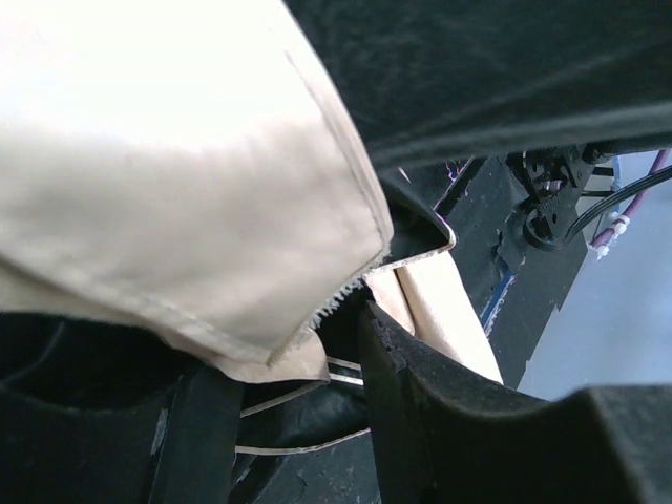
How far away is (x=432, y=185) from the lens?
22.1 cm

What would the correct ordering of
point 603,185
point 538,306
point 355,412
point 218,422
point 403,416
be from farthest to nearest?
point 603,185 > point 538,306 > point 355,412 > point 218,422 > point 403,416

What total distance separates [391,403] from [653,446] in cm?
6.4

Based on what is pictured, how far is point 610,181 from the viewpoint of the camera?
14.85 inches

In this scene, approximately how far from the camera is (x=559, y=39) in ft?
0.15

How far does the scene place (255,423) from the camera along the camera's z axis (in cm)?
15.2

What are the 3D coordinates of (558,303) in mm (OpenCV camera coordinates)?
(148, 35, 312)

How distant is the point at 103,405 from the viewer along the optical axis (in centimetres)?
6.2

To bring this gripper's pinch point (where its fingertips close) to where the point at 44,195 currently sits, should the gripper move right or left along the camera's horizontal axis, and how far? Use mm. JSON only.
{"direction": "left", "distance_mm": 28}

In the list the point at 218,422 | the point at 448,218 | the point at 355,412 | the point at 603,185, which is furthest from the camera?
the point at 603,185

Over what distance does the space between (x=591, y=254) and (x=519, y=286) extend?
0.11 meters

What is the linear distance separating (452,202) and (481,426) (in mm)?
198

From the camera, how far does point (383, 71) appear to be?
0.05 meters

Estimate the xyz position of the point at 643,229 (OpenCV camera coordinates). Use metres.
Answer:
(0.282, -0.021, 0.432)

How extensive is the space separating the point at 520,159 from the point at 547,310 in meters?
0.10

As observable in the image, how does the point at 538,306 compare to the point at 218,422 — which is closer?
the point at 218,422

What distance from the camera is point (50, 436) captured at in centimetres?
4.1

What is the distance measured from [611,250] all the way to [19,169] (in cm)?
41.8

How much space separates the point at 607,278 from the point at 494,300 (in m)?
0.17

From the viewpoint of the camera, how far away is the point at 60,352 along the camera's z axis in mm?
106

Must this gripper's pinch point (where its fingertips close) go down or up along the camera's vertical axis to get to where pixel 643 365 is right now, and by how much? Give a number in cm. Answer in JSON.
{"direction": "down", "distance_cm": 8.8}

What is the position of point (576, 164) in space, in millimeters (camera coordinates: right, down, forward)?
(162, -59, 316)

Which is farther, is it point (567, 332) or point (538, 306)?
point (567, 332)

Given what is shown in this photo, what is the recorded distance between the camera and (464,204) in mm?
242

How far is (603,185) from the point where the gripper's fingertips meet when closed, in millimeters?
316

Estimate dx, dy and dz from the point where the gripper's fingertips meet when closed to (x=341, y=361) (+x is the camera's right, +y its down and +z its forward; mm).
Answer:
(13, 18, 4)

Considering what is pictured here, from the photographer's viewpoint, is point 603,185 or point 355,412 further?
point 603,185
